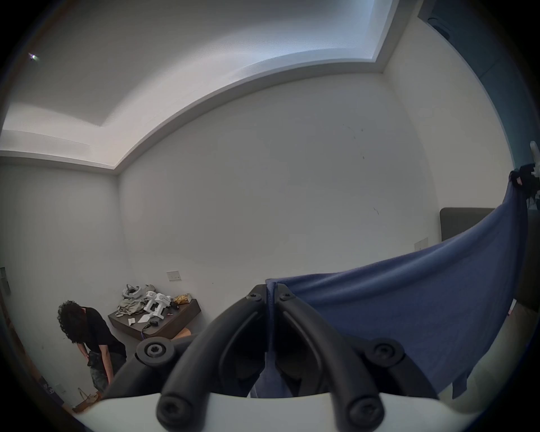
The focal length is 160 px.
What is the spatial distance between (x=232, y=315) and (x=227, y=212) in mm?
1140

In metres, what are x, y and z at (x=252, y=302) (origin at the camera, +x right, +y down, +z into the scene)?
(-0.010, 0.050, 0.084)

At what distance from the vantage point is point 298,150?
1058 millimetres

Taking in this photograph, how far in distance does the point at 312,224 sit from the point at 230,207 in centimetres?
60.7

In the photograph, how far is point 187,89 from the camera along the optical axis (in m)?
1.099

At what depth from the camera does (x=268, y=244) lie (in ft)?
3.675

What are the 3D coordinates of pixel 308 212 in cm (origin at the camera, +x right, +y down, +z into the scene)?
(26.0, -3.1, 106.3)

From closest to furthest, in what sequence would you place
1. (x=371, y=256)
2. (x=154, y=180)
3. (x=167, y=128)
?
(x=371, y=256) → (x=167, y=128) → (x=154, y=180)

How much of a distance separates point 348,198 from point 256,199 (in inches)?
25.11

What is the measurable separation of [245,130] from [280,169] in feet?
1.415

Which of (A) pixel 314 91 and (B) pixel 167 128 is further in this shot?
(B) pixel 167 128

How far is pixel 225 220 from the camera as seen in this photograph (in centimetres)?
117.3

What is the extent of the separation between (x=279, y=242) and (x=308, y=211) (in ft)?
0.944

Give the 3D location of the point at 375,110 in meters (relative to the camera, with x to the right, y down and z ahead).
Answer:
(0.851, -0.863, 0.926)

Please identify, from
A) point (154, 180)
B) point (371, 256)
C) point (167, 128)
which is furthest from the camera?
point (154, 180)

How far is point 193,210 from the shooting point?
48.14 inches

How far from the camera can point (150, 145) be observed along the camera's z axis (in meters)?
1.271

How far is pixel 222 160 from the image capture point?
1.163 meters

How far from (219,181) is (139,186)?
1083 millimetres

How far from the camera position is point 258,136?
3.627ft

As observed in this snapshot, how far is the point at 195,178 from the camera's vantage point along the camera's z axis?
3.979ft

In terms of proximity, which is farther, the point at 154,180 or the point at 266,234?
the point at 154,180
